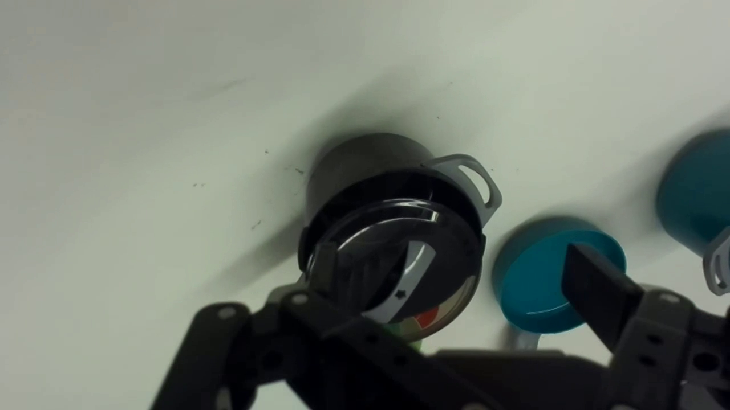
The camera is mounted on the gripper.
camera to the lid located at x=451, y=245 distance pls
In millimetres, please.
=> About 252 millimetres from the camera.
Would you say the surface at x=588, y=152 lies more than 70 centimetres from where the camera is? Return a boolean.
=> False
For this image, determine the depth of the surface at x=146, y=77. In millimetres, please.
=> Approximately 274 millimetres.
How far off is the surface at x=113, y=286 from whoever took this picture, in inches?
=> 13.5 inches.
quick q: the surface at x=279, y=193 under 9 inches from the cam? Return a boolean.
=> False
